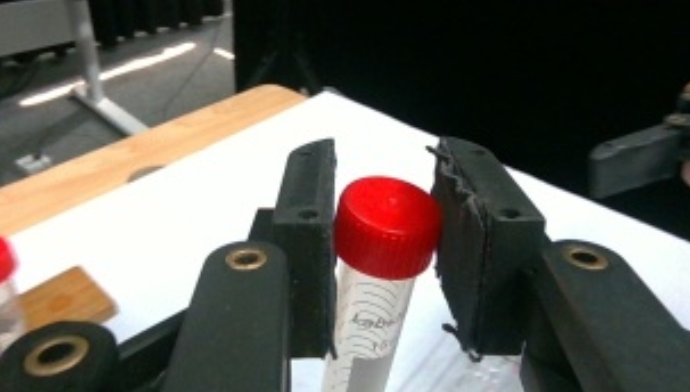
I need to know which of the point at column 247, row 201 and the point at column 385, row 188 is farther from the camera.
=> point at column 247, row 201
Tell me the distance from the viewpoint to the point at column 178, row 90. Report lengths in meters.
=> 1.92
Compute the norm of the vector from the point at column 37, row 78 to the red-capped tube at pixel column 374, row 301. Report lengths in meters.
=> 2.20
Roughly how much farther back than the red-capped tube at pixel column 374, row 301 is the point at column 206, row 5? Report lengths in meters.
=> 2.40
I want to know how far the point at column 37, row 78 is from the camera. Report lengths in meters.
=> 1.87
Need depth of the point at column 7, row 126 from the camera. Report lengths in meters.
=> 1.59
